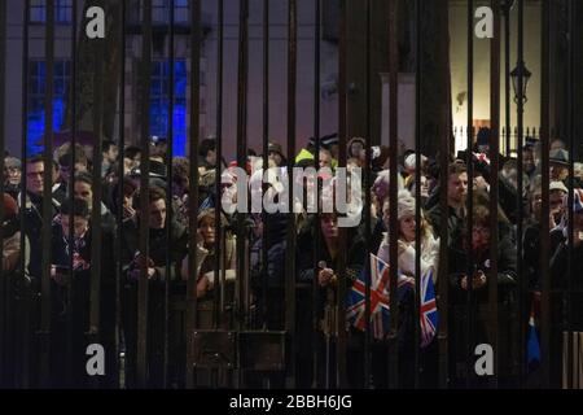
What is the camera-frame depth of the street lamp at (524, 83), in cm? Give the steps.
Edges: (518, 62), (524, 103)
Actual size across the line of sight ~ 38.5 cm
Size in the image = sqrt((524 - 518)**2 + (103 - 62)**2) = 41 px
Focal length ~ 2180 px
Distance from the camera = focal length * actual size / size in the image = 2180 * 38.5 / 41 = 2047.1 cm
